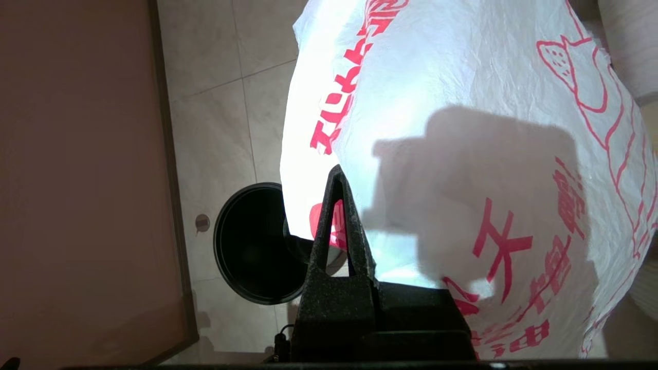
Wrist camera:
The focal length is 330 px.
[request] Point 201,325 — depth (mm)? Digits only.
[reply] 1067
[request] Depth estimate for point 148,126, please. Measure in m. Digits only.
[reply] 1.050
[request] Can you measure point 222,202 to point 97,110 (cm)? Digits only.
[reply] 42.4
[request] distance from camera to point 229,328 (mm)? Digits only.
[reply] 1033
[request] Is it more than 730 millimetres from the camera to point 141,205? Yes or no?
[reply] Yes.
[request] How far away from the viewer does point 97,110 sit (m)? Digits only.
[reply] 0.908
